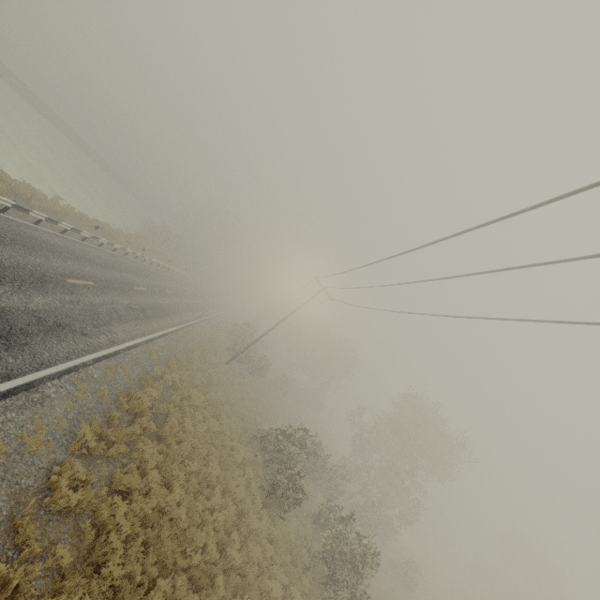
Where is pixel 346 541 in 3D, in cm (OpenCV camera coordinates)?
(214, 1113, 1384)

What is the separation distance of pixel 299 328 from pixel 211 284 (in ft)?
92.3

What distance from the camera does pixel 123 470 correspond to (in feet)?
26.2

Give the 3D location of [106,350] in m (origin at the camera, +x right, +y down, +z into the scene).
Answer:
(-7.76, 2.01, 12.03)

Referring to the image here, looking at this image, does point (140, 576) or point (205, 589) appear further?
point (205, 589)

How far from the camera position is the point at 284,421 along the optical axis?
3186 cm

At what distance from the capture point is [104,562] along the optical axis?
644 cm

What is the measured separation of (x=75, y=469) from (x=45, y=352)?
397 cm

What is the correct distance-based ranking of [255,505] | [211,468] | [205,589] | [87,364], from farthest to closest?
[255,505] > [211,468] > [87,364] > [205,589]

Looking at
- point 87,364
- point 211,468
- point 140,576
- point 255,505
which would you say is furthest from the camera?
point 255,505

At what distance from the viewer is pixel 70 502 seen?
6.18 m

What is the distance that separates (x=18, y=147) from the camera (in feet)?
77.2

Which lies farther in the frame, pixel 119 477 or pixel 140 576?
pixel 119 477

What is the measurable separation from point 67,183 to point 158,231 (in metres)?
17.7

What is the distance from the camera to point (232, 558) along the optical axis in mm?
9508

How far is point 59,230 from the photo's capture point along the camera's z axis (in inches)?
672

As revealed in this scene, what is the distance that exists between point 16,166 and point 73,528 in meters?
24.2

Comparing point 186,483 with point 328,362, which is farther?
point 328,362

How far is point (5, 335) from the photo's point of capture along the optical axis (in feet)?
26.5

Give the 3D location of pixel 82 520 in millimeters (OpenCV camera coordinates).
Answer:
(-4836, 4899, 6656)
